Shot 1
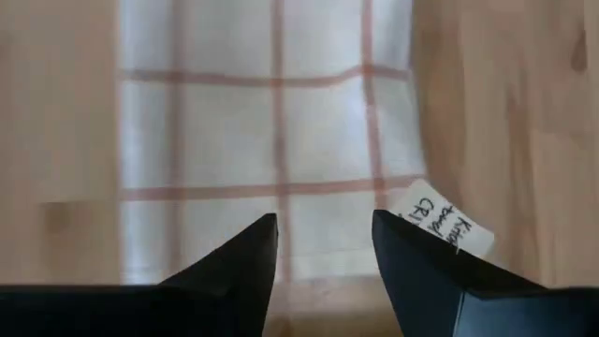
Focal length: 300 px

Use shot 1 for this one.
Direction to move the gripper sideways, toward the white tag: right.
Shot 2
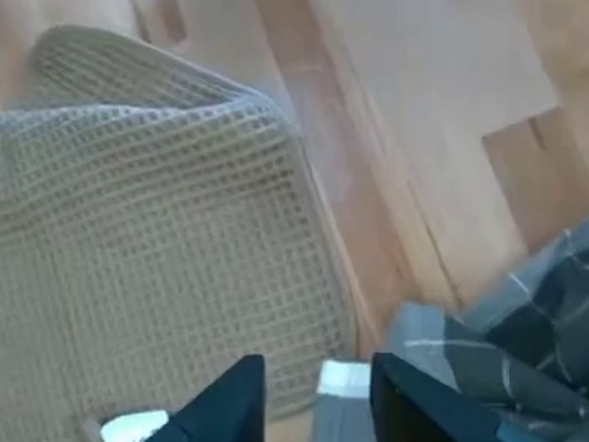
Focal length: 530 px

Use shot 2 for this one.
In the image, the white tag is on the left.
